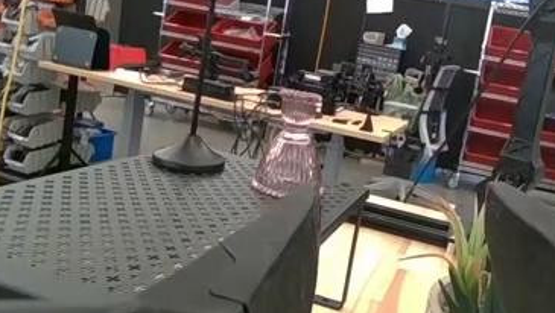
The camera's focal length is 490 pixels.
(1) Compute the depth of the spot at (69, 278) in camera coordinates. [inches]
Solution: 10.7 inches
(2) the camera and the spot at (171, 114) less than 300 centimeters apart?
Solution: no
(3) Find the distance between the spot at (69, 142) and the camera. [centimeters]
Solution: 313.8 centimeters
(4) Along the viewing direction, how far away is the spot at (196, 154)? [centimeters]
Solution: 49.5 centimeters
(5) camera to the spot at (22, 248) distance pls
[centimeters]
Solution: 29.9 centimeters
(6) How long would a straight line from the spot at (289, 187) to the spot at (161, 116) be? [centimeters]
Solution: 460.6 centimeters
